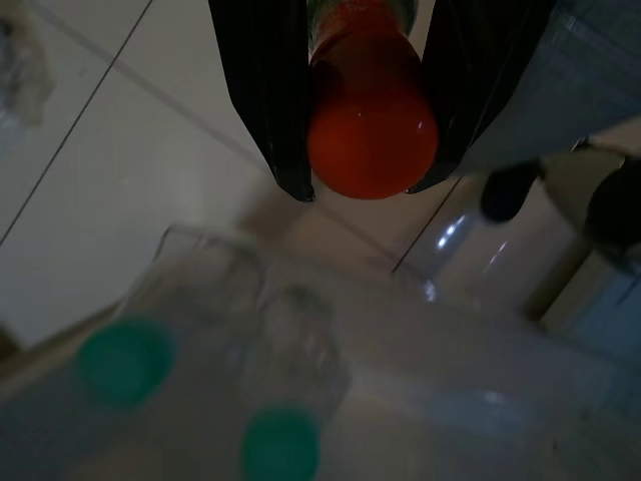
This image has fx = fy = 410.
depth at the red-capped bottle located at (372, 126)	3 inches.
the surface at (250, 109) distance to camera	3 inches.
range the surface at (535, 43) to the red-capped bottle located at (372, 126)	1 inch.
